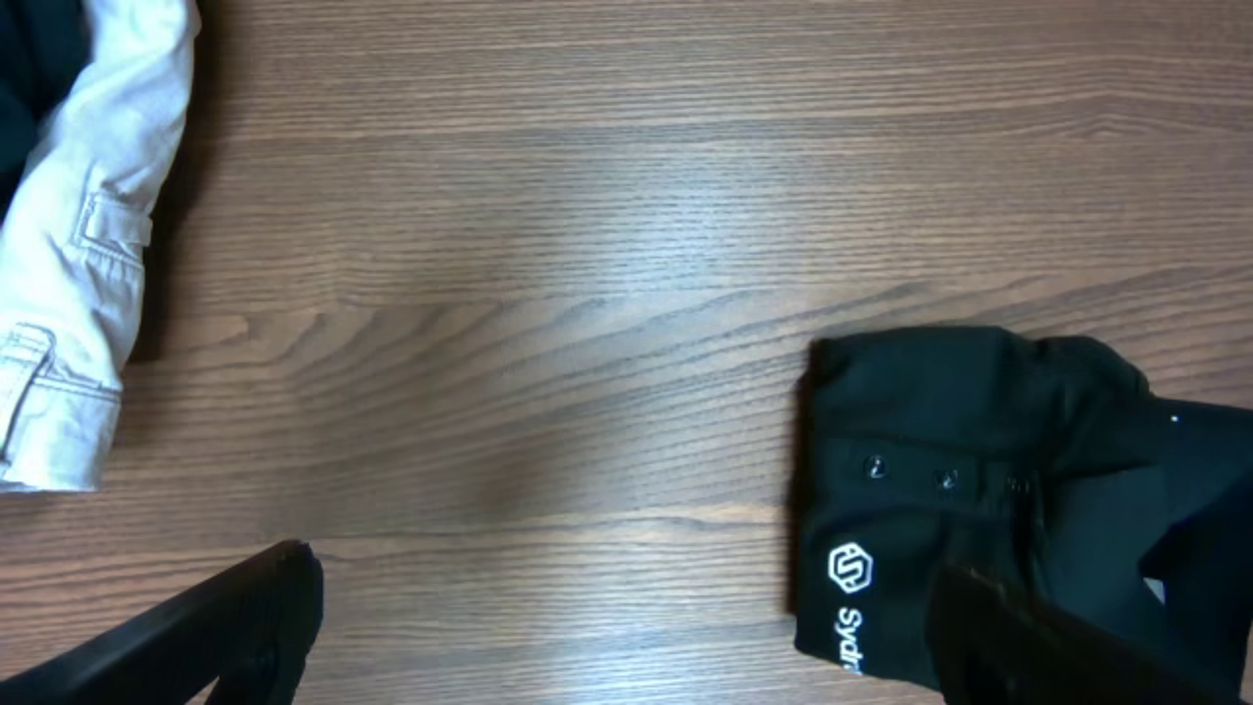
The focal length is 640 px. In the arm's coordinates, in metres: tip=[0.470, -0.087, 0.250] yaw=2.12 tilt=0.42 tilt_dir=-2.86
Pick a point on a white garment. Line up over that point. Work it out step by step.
White garment: pixel (75, 232)
Spot straight below the gripper: (573, 391)
Error right in the picture ≈ -0.185 m
Error up in the picture ≈ 0.071 m
Picture right, in the arm's axes = (cos(yaw), sin(yaw)) = (cos(2.12), sin(2.12)) = (-0.522, 0.853)
Picture up, in the arm's axes = (-sin(yaw), cos(yaw)) = (-0.853, -0.522)
Move = error right × picture right + error up × picture up = -0.185 × (-0.522, 0.853) + 0.071 × (-0.853, -0.522) = (0.036, -0.195) m
Target = tip + move = (0.470, -0.087) + (0.036, -0.195) = (0.506, -0.282) m
Length of the move = √(0.036² + (-0.195)²) = 0.198 m
Lined up before the move (within 0.02 m)? 0.198 ≥ 0.02, so no
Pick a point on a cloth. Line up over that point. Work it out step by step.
Cloth: pixel (1007, 463)
Spot straight below the gripper: (573, 391)
Error right in the picture ≈ 0.223 m
Error up in the picture ≈ -0.034 m
Picture right, in the arm's axes = (cos(yaw), sin(yaw)) = (cos(2.12), sin(2.12)) = (-0.522, 0.853)
Picture up, in the arm's axes = (-sin(yaw), cos(yaw)) = (-0.853, -0.522)
Move = error right × picture right + error up × picture up = 0.223 × (-0.522, 0.853) + (-0.034) × (-0.853, -0.522) = (-0.087, 0.208) m
Target = tip + move = (0.470, -0.087) + (-0.087, 0.208) = (0.383, 0.121) m
Length of the move = √((-0.087)² + 0.208²) = 0.225 m
Lined up before the move (within 0.02 m)? 0.225 ≥ 0.02, so no
